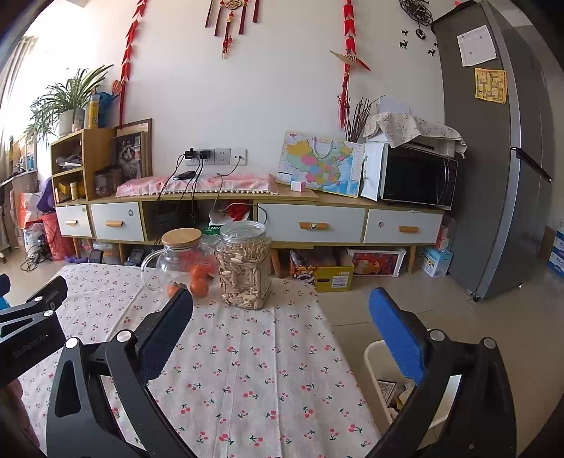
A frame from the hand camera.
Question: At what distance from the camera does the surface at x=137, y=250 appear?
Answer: approximately 0.956m

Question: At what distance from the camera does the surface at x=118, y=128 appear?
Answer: approximately 0.939m

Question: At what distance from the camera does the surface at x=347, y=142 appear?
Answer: approximately 1.020m

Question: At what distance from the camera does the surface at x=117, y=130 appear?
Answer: approximately 0.946m

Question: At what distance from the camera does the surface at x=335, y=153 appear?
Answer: approximately 1.032m

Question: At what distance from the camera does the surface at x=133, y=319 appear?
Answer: approximately 0.321m

